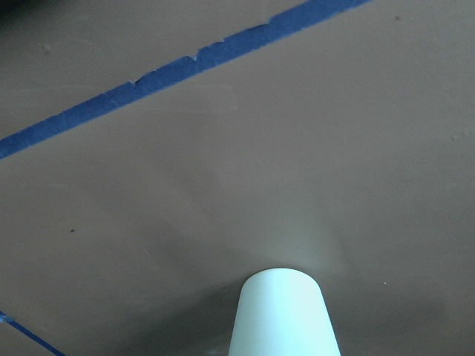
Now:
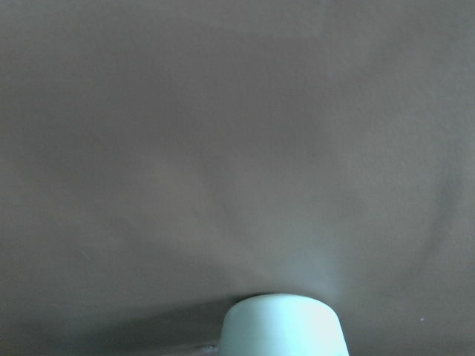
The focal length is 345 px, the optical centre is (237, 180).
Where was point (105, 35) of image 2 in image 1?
[148, 124]
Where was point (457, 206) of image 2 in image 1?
[350, 184]
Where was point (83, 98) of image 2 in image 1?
[141, 152]
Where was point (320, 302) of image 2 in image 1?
[303, 273]
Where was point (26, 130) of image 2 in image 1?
[115, 173]
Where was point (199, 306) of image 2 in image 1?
[223, 289]
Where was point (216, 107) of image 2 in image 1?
[202, 148]
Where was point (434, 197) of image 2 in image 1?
[333, 180]
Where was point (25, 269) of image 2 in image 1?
[111, 269]
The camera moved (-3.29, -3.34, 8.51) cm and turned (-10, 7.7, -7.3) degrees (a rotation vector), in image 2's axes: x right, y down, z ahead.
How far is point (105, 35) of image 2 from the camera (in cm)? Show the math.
Same point in image 1: (148, 124)
Lens distortion: small
Without the rotation = (148, 124) rotated by (10, -7.7, 7.3) degrees = (103, 40)
Parallax in y = 40 - 35 = 5 px, too small to triangulate
Estimated depth ≈ 7.5 cm
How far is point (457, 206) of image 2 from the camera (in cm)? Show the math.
Same point in image 1: (350, 184)
Lens distortion: small
Without the rotation = (350, 184) rotated by (10, -7.7, 7.3) degrees = (304, 135)
Parallax in x = 304 - 457 = -153 px
Pixels from centre = 304 - 237 = 67 px
Depth = (focal length × move right - pixels from centre × move ahead) / parallax = (345 × (-3.29) - 67 × 8.51) / (-153) = (-1135.05 - 570.17) / (-153) = -1705.22 / (-153) = 11.1 cm
